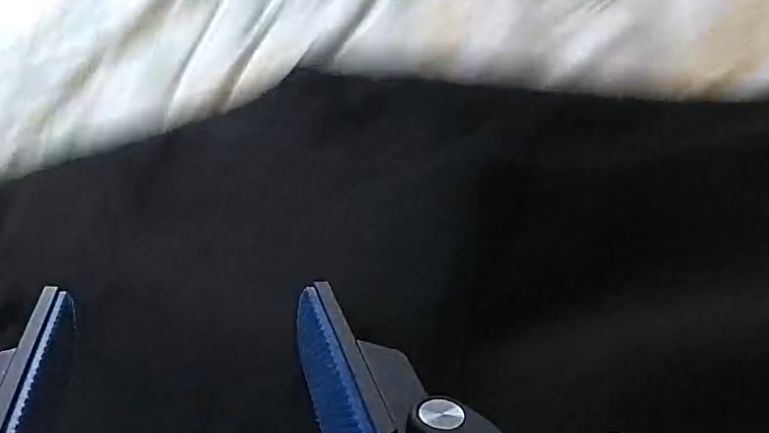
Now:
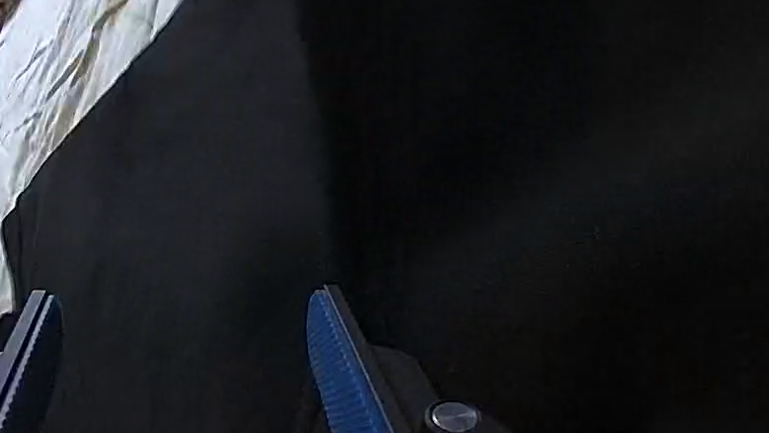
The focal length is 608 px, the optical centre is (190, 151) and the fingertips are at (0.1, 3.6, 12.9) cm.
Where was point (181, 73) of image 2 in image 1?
[235, 154]
